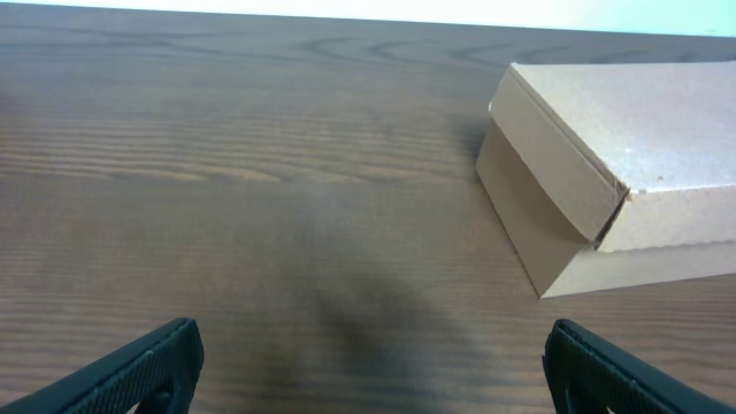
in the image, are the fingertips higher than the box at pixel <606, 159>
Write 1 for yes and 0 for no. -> 0
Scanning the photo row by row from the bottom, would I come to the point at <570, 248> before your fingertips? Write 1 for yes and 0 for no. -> 0
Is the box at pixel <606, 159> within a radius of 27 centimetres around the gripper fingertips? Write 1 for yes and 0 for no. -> 1
